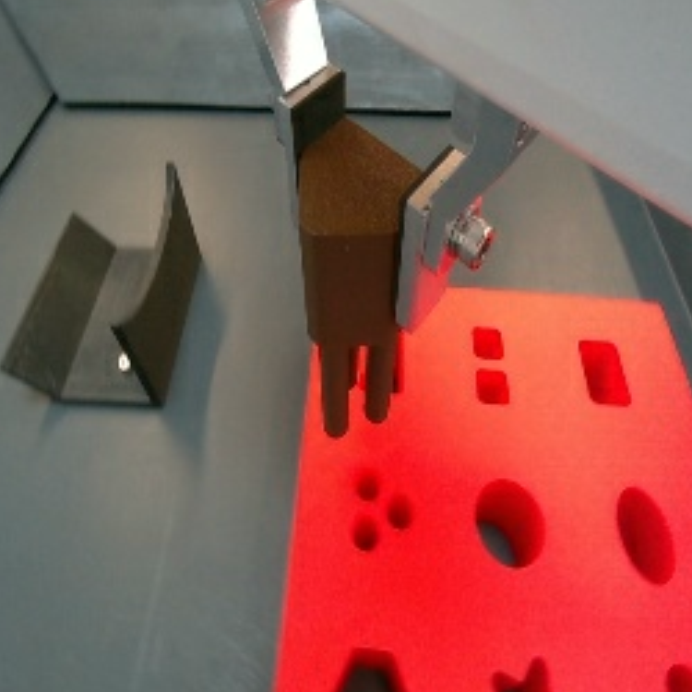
Distance of the surface at x=399, y=294 relative to the surface at x=20, y=203? (in inches) Just the number.
=> 18
What is the distance between the camera and the surface at x=328, y=488? (in inches) Just the number.
=> 9
Guess how far the surface at x=469, y=388 is from the lens. (in inches) Just the number.
=> 10
